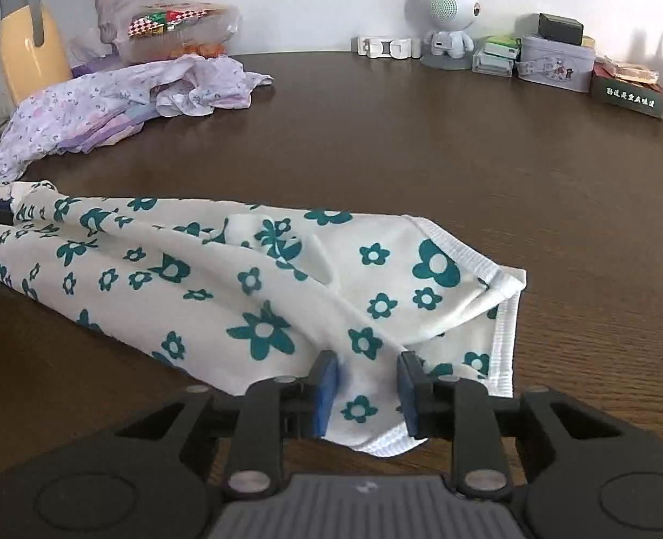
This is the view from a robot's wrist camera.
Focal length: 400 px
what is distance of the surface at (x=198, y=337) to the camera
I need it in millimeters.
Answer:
~181 millimetres
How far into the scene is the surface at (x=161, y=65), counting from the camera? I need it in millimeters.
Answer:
~476 millimetres
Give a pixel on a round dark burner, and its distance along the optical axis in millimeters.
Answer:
I don't see a round dark burner.
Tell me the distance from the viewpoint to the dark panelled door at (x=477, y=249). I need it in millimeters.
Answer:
I can't find the dark panelled door in this picture.
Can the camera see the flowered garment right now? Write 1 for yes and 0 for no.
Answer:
1
